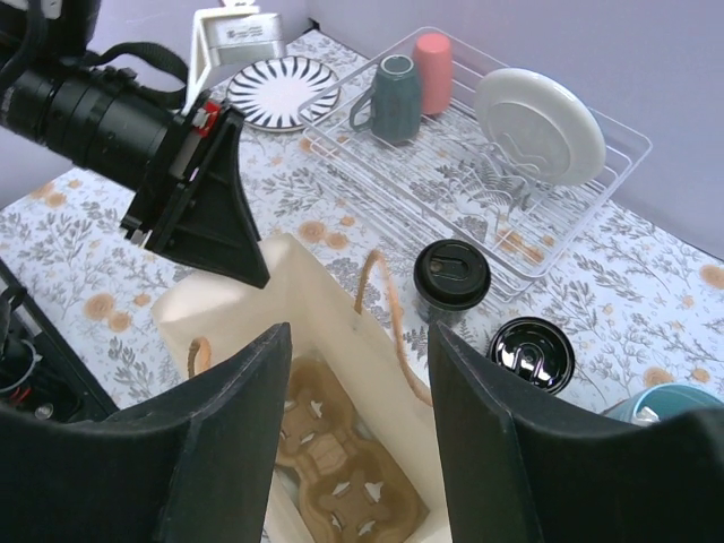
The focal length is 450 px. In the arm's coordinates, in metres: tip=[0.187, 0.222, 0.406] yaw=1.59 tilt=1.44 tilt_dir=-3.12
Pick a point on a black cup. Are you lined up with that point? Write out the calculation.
Black cup: at (450, 274)
Where the gripper would land if lowered straight down: (362, 486)
Gap right in the image ≈ 0.099 m
Gap up in the image ≈ 0.206 m
Image right, in the arm's axes = (cos(yaw), sin(yaw)) = (cos(1.59), sin(1.59)) = (-0.019, 1.000)
Image up, in the arm's axes = (-sin(yaw), cos(yaw)) = (-1.000, -0.019)
Move = gap right × image right + gap up × image up = 0.099 × (-0.019, 1.000) + 0.206 × (-1.000, -0.019) = (-0.208, 0.095) m
New position = tip + move = (0.187, 0.222) + (-0.208, 0.095) = (-0.021, 0.317) m
Distance to move = √((-0.208)² + 0.095²) = 0.229 m
Lined up (within 0.02 m)? 0.229 ≥ 0.02, so no
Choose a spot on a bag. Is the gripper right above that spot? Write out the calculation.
Bag: at (212, 313)
Where the gripper would land if lowered straight down: (362, 486)
Gap right in the image ≈ -0.111 m
Gap up in the image ≈ 0.089 m
Image right, in the arm's axes = (cos(yaw), sin(yaw)) = (cos(1.59), sin(1.59)) = (-0.019, 1.000)
Image up, in the arm's axes = (-sin(yaw), cos(yaw)) = (-1.000, -0.019)
Move = gap right × image right + gap up × image up = -0.111 × (-0.019, 1.000) + 0.089 × (-1.000, -0.019) = (-0.087, -0.113) m
New position = tip + move = (0.187, 0.222) + (-0.087, -0.113) = (0.100, 0.109) m
Distance to move = √((-0.087)² + (-0.113)²) = 0.143 m
Lined up (within 0.02 m)? 0.143 ≥ 0.02, so no
